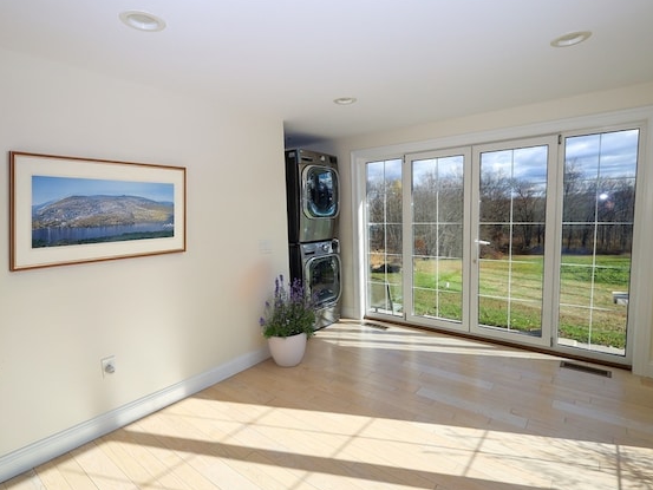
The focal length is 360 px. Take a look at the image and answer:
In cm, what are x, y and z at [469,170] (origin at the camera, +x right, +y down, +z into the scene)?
(146, -76, 370)

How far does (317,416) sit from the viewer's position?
8.10 feet

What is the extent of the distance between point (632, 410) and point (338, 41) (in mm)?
2991

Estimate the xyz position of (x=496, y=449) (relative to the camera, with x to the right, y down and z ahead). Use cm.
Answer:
(98, 117, 207)

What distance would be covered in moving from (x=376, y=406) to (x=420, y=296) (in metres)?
1.90

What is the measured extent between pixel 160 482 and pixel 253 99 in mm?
2556

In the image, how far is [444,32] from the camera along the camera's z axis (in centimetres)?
183

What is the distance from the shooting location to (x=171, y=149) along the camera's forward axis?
2.65m

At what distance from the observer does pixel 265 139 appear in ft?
11.1

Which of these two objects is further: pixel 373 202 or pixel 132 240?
pixel 373 202

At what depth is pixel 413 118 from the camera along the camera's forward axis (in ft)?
11.8

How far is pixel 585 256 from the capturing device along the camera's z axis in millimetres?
3159

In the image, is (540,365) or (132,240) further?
(540,365)

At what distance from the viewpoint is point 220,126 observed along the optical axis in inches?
118

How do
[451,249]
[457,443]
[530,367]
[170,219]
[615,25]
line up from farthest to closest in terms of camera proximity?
[451,249] → [530,367] → [170,219] → [457,443] → [615,25]

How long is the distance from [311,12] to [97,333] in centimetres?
219

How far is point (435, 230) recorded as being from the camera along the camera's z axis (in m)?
4.02

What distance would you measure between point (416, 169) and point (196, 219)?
8.09ft

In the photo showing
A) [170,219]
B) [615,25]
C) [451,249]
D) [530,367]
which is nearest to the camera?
[615,25]

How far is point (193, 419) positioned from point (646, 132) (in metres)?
3.98

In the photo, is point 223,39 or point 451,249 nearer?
point 223,39

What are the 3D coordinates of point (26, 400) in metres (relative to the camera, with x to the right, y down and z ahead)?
(-1.65, 0.86, 2.03)

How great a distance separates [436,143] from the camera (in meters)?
3.81
